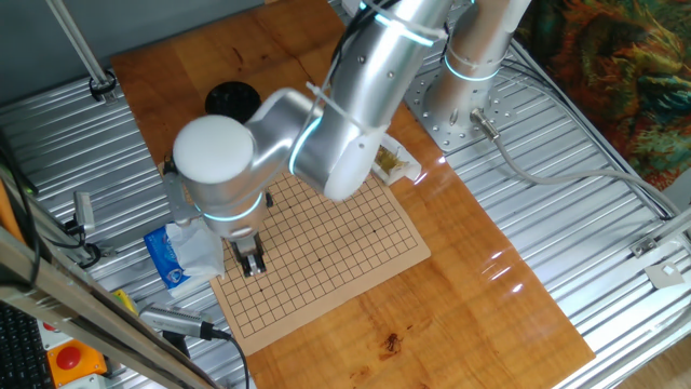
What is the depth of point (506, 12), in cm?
90.6
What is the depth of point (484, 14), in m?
0.940
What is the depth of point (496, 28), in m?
0.954
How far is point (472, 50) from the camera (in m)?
1.013
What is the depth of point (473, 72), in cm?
106.3
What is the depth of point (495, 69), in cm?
106.8
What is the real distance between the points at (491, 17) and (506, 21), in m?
0.028
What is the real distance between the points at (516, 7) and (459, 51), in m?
0.169
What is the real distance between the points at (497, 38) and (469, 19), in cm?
6.6
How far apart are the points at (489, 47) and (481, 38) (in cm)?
2.8
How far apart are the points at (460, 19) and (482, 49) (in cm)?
7.8
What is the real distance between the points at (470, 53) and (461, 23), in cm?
6.3
